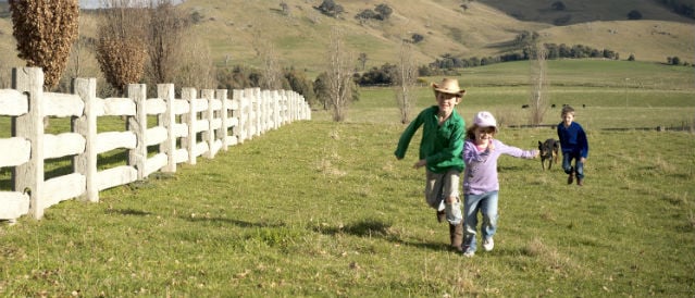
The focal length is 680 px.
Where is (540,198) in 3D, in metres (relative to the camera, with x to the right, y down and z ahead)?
(3.88, 1.00, 13.65)

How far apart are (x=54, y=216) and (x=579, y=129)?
950 cm

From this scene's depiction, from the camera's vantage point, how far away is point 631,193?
1505 cm

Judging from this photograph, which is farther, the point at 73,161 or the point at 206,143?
the point at 206,143

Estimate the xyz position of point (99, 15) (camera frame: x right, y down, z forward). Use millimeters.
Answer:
(-14299, -7683, 39062)

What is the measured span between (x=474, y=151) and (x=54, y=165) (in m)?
10.3

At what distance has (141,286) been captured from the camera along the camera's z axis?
19.8 feet

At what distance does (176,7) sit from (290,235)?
129 ft

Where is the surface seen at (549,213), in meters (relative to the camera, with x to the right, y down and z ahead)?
(3.41, 1.09, 11.41)

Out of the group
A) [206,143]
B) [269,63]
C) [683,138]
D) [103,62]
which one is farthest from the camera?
[269,63]

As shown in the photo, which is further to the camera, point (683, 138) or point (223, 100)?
point (683, 138)

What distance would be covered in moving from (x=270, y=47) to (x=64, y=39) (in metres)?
48.8

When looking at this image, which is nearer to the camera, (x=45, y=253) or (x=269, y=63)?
(x=45, y=253)

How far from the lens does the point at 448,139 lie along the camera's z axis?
8359 mm

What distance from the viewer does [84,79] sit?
34.2 feet

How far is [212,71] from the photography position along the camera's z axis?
197 feet

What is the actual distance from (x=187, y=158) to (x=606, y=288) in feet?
36.4

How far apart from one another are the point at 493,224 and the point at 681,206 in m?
7.23

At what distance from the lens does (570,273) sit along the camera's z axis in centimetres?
747

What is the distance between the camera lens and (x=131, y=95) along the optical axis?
1253cm

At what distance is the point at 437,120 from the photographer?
8461 millimetres

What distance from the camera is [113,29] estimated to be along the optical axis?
37.8 m

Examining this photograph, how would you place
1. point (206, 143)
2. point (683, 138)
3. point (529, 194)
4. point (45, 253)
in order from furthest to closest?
point (683, 138), point (206, 143), point (529, 194), point (45, 253)
